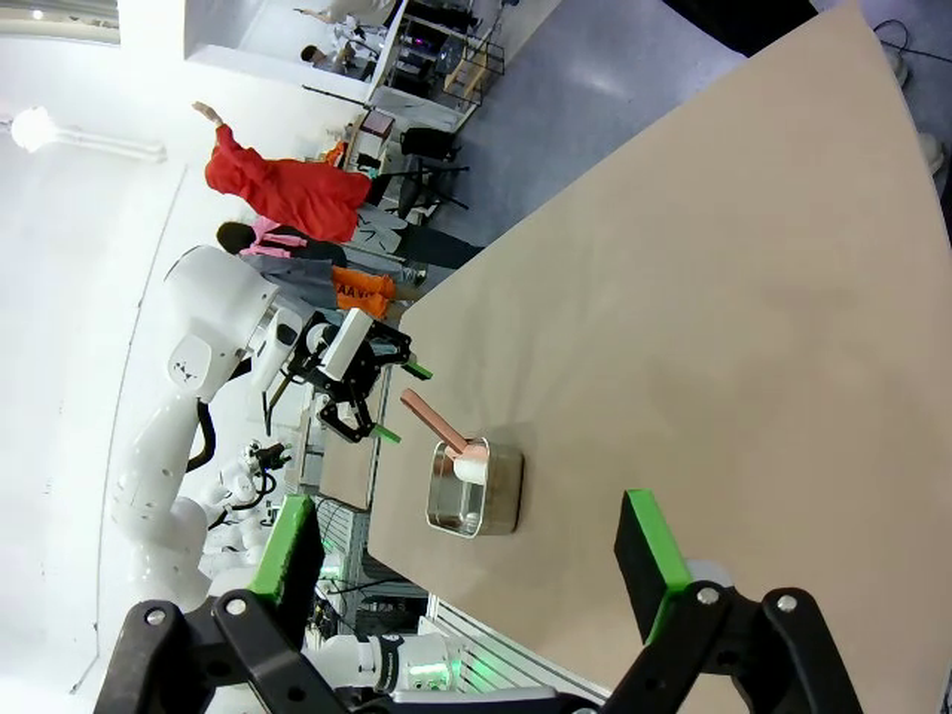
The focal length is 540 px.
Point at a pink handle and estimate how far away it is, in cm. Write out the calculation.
Position in the image: (414, 402)
Endpoints: (403, 392), (465, 449)
Size in the image = √((465 − 403)² + (449 − 392)²) = 84 px
Actual size ≈ 10.6 cm
Distance from the camera = focal length × actual size / size in the image = 540 × 10.6 / 84 = 68.1 cm
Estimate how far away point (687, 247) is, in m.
0.48
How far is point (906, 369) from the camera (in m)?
0.26
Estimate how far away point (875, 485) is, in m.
0.27
